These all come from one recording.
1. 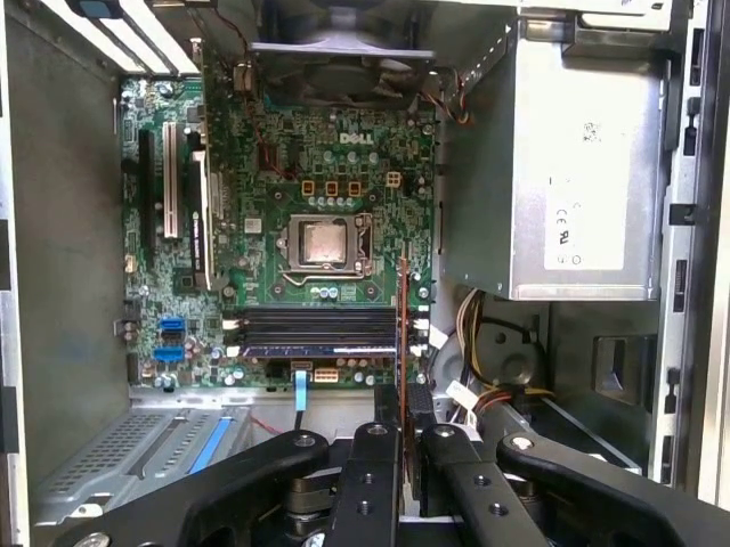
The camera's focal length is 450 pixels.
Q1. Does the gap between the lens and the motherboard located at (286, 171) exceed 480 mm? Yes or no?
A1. No

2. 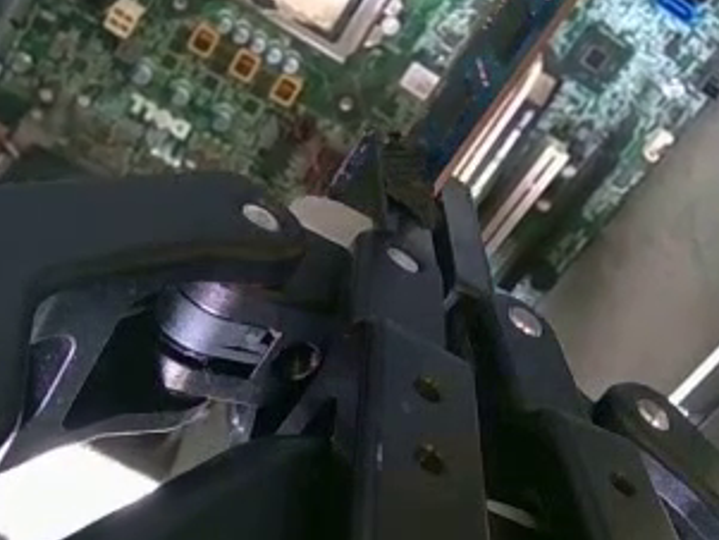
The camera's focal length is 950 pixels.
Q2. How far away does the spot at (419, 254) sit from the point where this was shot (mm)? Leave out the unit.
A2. 132

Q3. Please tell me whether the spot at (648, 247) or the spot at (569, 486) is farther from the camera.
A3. spot at (648, 247)

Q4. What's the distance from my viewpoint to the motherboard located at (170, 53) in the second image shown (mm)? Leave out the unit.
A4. 374

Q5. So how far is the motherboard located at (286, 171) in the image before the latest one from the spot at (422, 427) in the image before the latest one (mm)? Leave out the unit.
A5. 272

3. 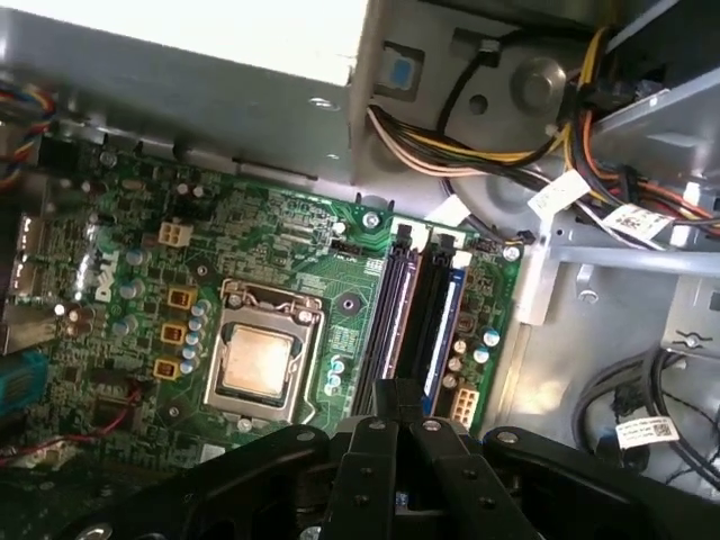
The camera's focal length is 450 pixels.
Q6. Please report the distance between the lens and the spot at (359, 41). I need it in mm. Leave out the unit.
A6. 77

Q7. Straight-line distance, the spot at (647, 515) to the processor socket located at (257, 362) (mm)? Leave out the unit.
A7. 176

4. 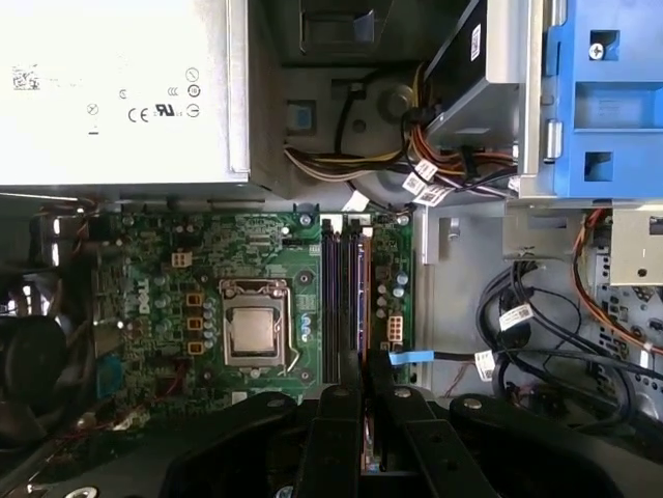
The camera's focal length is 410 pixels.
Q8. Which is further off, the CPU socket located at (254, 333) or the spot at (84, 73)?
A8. CPU socket located at (254, 333)

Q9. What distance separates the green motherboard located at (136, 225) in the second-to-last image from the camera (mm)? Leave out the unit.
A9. 220

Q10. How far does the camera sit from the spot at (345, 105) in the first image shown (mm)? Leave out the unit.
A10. 310

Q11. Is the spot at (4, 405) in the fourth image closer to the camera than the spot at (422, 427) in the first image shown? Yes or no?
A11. No

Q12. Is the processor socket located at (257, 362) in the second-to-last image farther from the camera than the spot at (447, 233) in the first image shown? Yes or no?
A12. No

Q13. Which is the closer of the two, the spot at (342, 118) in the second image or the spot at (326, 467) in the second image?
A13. spot at (326, 467) in the second image

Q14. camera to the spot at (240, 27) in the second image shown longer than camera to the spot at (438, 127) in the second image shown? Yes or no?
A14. Yes

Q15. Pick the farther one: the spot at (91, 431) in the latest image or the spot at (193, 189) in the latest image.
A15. spot at (91, 431) in the latest image

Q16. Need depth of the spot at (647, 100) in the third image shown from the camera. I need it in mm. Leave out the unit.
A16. 150

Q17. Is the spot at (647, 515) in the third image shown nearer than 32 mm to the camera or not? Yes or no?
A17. No

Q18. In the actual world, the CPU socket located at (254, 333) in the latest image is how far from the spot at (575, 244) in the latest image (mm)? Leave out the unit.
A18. 230

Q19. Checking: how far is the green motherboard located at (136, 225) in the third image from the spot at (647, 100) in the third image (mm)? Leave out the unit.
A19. 224

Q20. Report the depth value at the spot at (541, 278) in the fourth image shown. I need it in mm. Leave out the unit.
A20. 325

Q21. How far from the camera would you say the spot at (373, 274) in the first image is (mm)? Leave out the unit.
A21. 369

